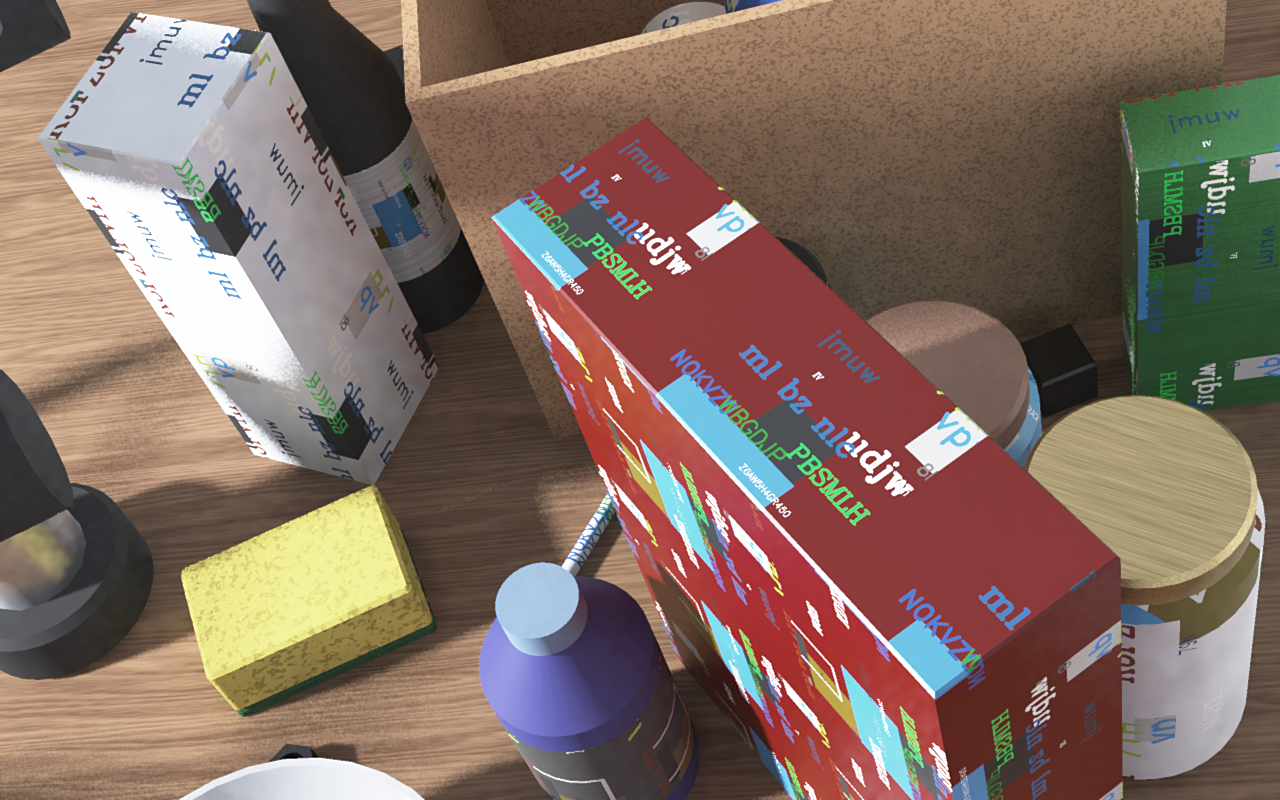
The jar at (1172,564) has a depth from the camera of 58 cm.
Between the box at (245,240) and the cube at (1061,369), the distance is 34 cm.
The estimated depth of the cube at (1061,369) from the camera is 78 cm.
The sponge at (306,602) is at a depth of 77 cm.
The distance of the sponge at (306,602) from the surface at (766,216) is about 25 cm.
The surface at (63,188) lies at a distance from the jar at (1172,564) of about 68 cm.
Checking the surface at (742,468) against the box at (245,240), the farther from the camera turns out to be the box at (245,240).
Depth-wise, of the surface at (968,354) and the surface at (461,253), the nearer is the surface at (968,354).
